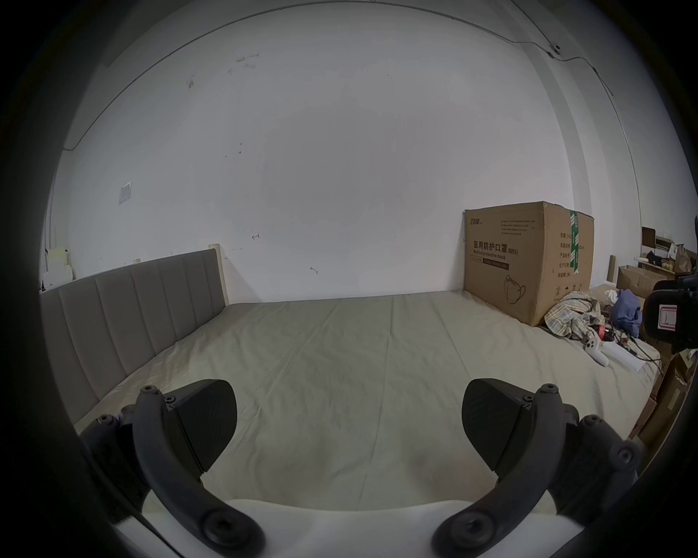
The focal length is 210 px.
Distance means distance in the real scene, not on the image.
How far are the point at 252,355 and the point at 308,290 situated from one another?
61.7 centimetres

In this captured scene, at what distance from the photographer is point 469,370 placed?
45.5 cm

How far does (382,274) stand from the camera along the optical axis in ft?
3.82

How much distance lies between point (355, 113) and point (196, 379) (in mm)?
1434

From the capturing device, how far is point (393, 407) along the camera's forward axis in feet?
1.24

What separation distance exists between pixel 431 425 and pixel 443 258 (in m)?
1.02

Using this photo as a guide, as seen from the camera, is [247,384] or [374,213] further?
[374,213]

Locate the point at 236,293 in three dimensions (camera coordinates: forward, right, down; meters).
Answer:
(1.163, -0.704, 0.088)

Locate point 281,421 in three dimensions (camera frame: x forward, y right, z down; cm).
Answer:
(34.2, -14.0, 29.0)

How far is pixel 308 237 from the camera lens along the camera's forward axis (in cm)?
111.2

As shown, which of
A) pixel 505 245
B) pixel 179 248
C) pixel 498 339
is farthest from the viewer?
pixel 179 248

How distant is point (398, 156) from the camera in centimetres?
101.3

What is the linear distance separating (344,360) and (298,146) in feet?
3.65

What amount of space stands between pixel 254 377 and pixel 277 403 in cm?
13.1

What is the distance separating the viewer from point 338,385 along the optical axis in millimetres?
460

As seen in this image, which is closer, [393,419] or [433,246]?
[393,419]

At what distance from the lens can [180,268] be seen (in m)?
0.74

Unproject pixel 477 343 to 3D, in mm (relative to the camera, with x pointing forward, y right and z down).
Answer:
(574, 418, 208)

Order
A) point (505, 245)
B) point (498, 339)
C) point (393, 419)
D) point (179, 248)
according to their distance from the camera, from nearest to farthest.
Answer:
point (393, 419)
point (498, 339)
point (505, 245)
point (179, 248)

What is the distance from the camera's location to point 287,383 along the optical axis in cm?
46.3

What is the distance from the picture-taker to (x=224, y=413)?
0.07 m

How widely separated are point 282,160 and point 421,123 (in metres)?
0.86
